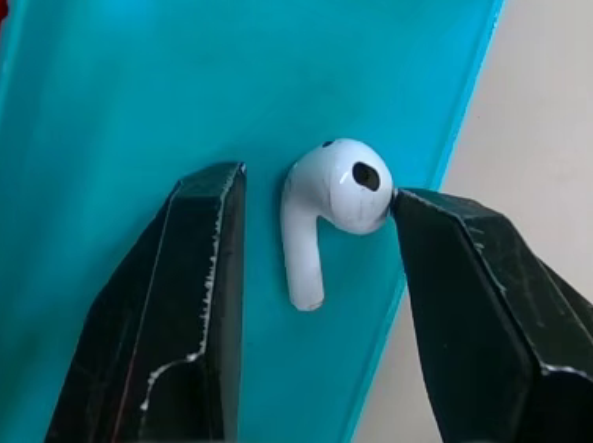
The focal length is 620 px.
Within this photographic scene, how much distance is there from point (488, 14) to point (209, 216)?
0.221 ft

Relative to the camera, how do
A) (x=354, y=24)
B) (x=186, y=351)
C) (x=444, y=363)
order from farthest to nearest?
(x=354, y=24) > (x=444, y=363) > (x=186, y=351)

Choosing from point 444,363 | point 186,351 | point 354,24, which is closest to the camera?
point 186,351

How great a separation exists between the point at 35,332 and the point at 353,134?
63 mm

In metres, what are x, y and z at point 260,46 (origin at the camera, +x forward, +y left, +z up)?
(0.102, 0.006, 0.029)

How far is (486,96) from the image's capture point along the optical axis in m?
0.115

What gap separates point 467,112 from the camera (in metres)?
0.115

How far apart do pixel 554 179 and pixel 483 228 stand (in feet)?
0.173

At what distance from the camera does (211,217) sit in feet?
0.253

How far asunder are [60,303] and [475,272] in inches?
2.58

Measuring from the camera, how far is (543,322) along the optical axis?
6.8 centimetres

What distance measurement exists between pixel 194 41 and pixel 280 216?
0.110 ft

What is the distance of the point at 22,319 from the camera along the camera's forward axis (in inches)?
3.81

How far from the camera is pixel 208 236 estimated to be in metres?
0.074

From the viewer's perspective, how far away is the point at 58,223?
0.097 m

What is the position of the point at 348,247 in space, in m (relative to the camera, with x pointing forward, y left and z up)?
(0.116, -0.010, -0.005)

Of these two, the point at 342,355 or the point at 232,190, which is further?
the point at 342,355

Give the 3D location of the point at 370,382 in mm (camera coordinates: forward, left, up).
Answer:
(123, -14, -31)

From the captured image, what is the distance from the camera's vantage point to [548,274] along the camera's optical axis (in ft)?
0.243

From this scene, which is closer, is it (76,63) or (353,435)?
(76,63)

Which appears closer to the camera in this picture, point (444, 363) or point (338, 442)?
point (444, 363)

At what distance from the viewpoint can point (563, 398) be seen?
0.212ft

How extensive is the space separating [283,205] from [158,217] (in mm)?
33
